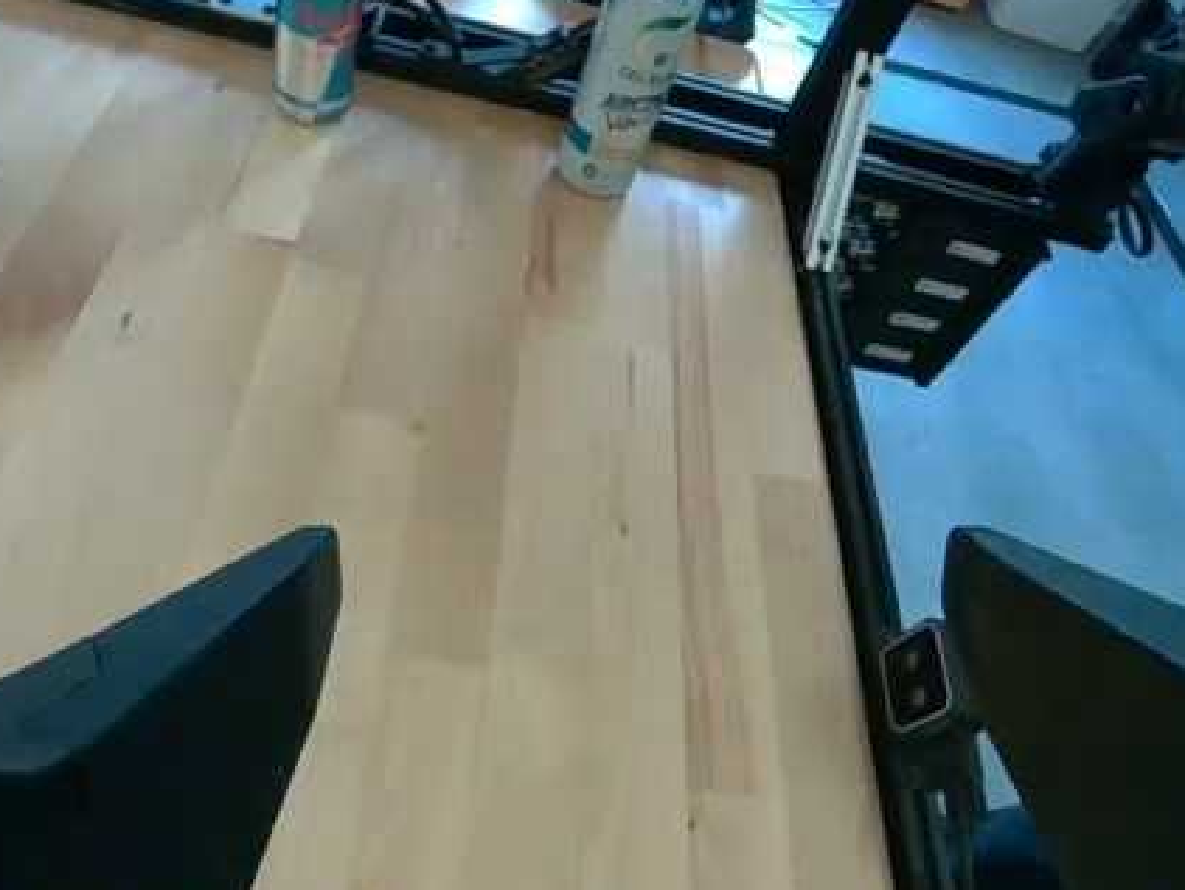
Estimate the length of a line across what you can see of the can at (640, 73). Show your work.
True size ≈ 5.3 cm
Endpoints: (589, 58), (670, 82)
Size in the image = sqrt((670 - 589)^2 + (82 - 58)^2) = 84 px
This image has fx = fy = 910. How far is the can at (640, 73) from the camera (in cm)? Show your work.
Distance = focal length * true size / size in the image = 910 * 5.3 / 84 = 57.4 cm
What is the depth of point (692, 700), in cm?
42.8
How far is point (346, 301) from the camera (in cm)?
52.4
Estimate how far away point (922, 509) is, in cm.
164.5
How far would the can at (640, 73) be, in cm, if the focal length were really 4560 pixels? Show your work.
Distance = focal length * true size / size in the image = 4560 * 5.3 / 84 = 287.7 cm
